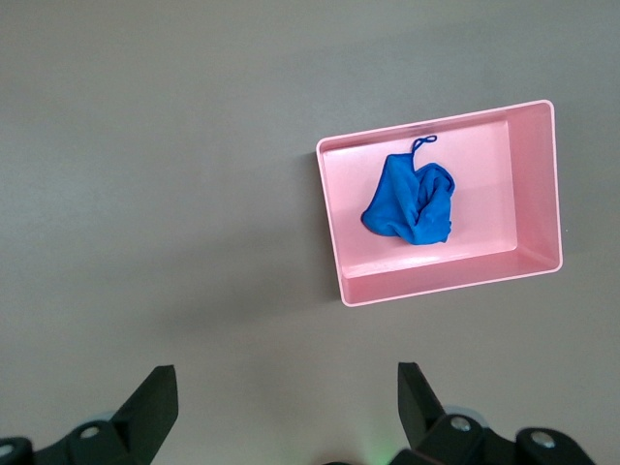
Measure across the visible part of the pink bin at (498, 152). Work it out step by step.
Physical size: about 33.3 cm
Edges: (329, 223), (556, 184)
Size in the image = sqrt((556 - 329)^2 + (223 - 184)^2) = 230 px
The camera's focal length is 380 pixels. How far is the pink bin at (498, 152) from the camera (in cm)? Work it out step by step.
Depth = focal length * physical size / size in the image = 380 * 33.3 / 230 = 55.0 cm
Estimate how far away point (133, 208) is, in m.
0.616
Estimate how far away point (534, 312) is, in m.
0.654
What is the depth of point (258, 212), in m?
0.619
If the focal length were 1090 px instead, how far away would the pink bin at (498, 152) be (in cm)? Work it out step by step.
Depth = focal length * physical size / size in the image = 1090 * 33.3 / 230 = 157.8 cm
